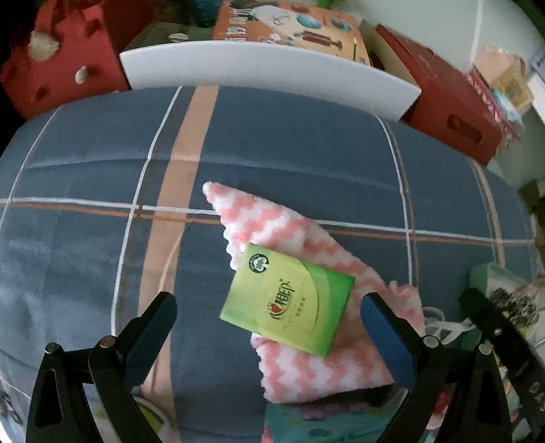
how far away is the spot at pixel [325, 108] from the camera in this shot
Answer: Its depth is about 8.7 inches.
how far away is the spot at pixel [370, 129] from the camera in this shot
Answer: Its depth is about 8.7 inches.
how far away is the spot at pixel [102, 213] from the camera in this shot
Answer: Its depth is about 5.6 inches.
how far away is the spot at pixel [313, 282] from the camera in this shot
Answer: Its depth is about 4.4 inches.
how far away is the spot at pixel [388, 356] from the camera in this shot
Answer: Its depth is about 2.8 inches.
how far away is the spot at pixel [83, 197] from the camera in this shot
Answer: Its depth is about 5.7 inches.
